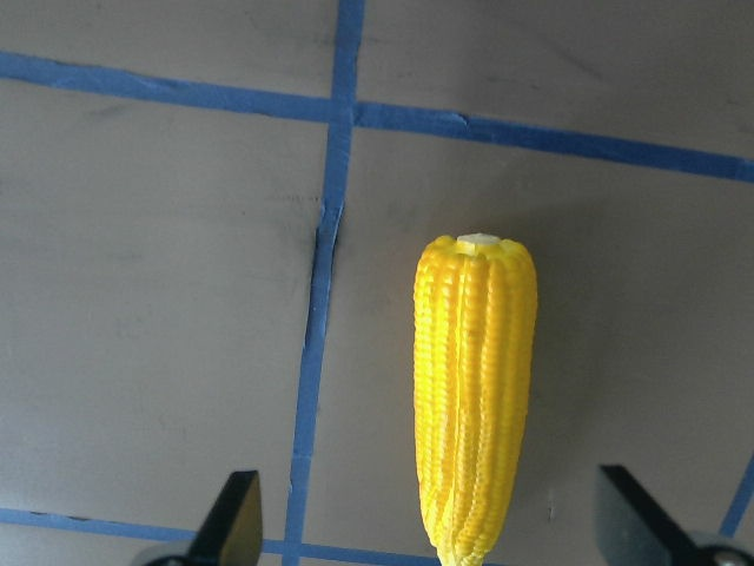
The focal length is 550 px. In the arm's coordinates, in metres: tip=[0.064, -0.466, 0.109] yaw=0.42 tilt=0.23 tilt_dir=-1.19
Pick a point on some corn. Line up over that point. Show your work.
Corn: pixel (475, 288)
Spot straight below the gripper: (410, 356)
Gap right in the image ≈ 0.024 m
Gap up in the image ≈ 0.036 m
Image right, in the arm's axes = (cos(yaw), sin(yaw)) = (cos(0.42), sin(0.42)) = (0.913, 0.408)
Image up, in the arm's axes = (-sin(yaw), cos(yaw)) = (-0.408, 0.913)
Move = gap right × image right + gap up × image up = 0.024 × (0.913, 0.408) + 0.036 × (-0.408, 0.913) = (0.007, 0.043) m
Target = tip + move = (0.064, -0.466) + (0.007, 0.043) = (0.071, -0.423) m
Length of the move = √(0.007² + 0.043²) = 0.044 m
Already lined up (within 0.02 m)? 0.044 ≥ 0.02, so no
